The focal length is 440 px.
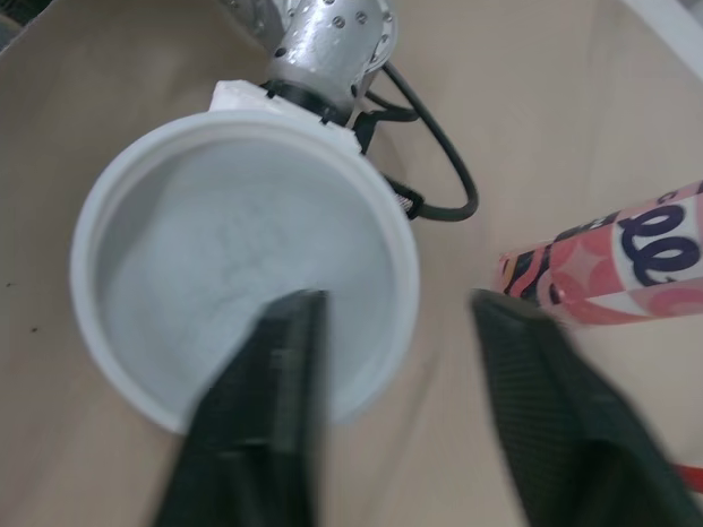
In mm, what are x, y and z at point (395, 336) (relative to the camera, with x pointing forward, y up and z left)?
(92, -15, -9)

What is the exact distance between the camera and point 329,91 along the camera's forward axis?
21.2 cm

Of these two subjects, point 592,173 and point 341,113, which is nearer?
point 341,113

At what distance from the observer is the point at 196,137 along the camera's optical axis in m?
0.083

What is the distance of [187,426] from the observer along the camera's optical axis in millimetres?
63

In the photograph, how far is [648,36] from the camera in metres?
0.527

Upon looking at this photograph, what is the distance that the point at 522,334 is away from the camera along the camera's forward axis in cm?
7.7

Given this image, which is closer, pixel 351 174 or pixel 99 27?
pixel 351 174

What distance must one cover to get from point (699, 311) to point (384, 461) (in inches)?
7.38

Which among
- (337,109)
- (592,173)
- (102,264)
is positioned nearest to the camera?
(102,264)

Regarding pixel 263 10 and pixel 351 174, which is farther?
pixel 263 10

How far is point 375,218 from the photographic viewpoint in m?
0.095

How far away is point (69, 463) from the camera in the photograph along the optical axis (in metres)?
0.186

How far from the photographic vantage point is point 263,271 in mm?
102

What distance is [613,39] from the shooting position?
485 millimetres

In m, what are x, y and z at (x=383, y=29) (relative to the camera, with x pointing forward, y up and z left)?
(0.223, 0.118, -0.016)

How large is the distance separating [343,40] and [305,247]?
149 mm

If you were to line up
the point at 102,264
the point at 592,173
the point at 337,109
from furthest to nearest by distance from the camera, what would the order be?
the point at 592,173, the point at 337,109, the point at 102,264

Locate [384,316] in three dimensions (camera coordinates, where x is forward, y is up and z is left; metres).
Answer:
(0.094, -0.011, -0.007)

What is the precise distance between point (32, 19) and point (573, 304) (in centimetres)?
33.9

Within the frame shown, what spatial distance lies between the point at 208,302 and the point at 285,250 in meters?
0.021

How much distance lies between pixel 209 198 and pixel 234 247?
0.041ft

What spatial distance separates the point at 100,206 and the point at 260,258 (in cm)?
3.6
